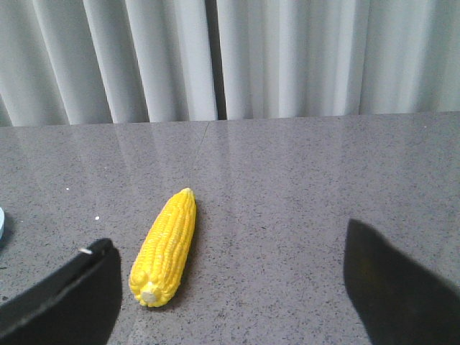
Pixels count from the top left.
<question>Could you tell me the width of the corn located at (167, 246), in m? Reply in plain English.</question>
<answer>The corn located at (167, 246) is roughly 0.050 metres across.</answer>
